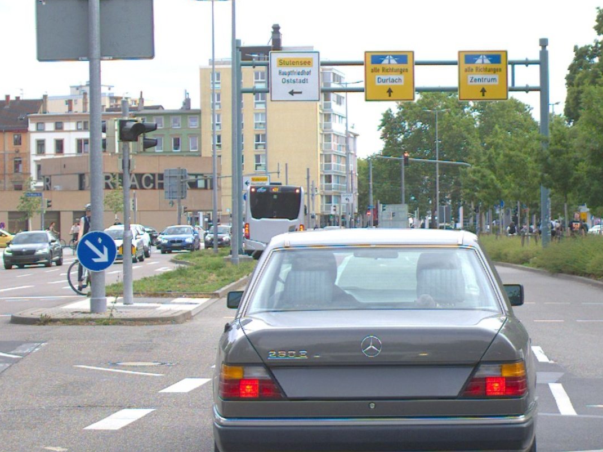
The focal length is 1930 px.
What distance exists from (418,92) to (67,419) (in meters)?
53.2

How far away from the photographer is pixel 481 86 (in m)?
66.8

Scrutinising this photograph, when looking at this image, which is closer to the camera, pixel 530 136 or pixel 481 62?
pixel 481 62

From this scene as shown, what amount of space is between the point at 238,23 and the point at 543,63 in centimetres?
1058

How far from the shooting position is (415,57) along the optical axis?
66.7 m

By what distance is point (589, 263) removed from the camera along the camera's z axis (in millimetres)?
50154

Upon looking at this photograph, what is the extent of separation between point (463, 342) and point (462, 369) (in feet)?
0.41

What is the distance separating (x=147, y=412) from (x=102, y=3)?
15.0 meters

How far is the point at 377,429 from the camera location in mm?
8887

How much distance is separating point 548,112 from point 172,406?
197ft

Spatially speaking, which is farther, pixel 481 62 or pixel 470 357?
pixel 481 62

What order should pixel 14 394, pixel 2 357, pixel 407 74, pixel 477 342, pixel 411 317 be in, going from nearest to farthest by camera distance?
pixel 477 342
pixel 411 317
pixel 14 394
pixel 2 357
pixel 407 74

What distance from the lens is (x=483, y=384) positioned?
29.2 feet

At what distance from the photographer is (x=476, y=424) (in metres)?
8.86

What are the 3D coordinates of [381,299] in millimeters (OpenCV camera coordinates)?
(376, 343, 9043)

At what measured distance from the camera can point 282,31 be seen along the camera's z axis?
66813mm

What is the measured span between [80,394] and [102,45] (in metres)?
13.4

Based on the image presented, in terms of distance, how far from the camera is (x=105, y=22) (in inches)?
1132

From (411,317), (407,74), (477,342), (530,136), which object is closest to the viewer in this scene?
(477,342)

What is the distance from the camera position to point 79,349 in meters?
21.0

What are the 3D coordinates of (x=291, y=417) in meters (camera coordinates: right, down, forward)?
(-0.04, 0.88, 8.89)

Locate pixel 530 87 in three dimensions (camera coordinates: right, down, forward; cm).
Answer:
(791, -477, 6670)

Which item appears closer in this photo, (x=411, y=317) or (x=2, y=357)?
(x=411, y=317)
